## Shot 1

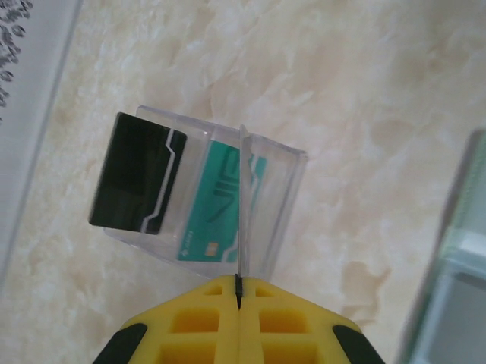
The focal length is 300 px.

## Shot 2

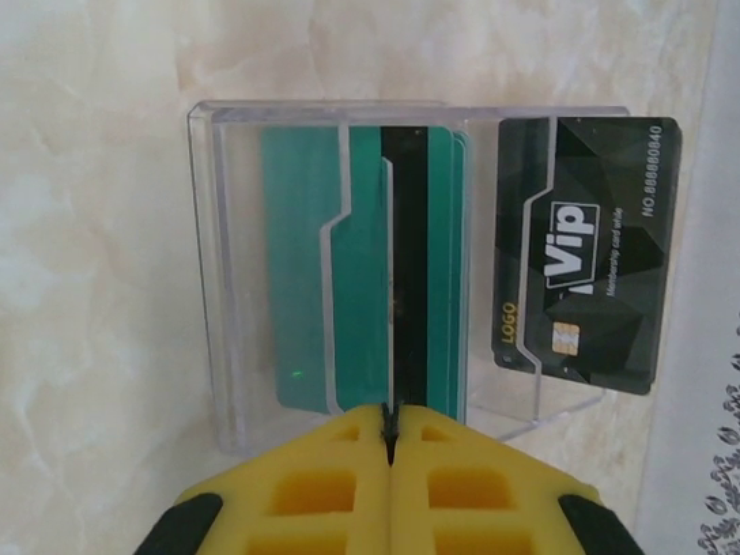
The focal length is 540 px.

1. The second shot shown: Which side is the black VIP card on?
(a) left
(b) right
(b)
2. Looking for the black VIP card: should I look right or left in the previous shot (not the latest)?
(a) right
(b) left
(b)
